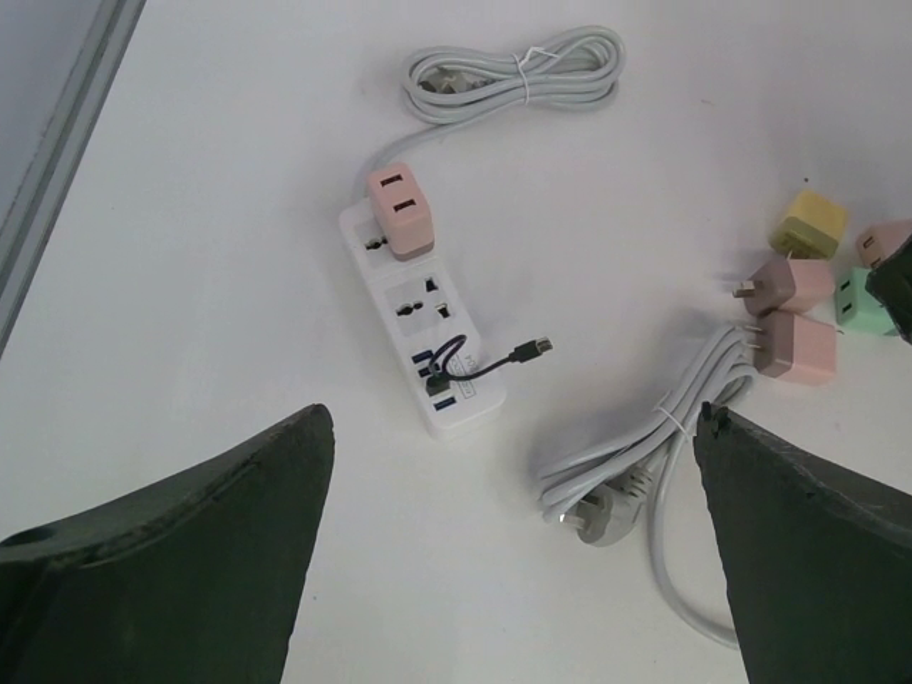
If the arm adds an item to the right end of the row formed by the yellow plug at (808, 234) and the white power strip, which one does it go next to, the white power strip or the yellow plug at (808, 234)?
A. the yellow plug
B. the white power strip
A
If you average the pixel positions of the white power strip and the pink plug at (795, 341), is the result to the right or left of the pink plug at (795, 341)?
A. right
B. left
B
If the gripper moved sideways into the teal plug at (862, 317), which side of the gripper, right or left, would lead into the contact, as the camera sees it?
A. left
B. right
B
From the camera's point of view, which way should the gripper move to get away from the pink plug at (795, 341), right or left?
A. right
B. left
B
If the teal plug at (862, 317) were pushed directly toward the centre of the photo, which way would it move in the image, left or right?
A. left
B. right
A
